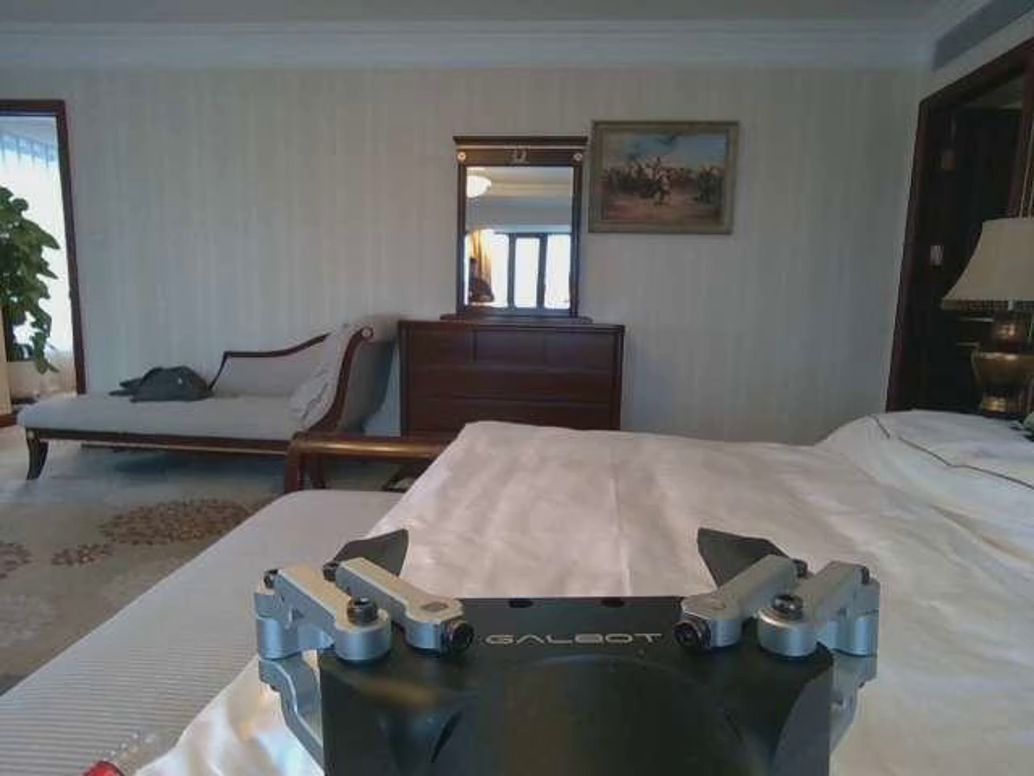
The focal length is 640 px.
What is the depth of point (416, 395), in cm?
332.2
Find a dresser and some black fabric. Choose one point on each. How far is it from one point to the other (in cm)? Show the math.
Dresser: pixel (537, 372), depth: about 327.2 cm
Black fabric: pixel (167, 383), depth: about 354.6 cm
Offset in the image plane: about 206.3 cm
Depth offset = 354.6 - 327.2 = 27.4 cm
Straight-line distance = sqrt(offset in the image plane^2 + depth offset^2) = sqrt(206.3^2 + 27.4^2) = 208.1 cm
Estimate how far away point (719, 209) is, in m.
3.538
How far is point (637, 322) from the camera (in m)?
3.654
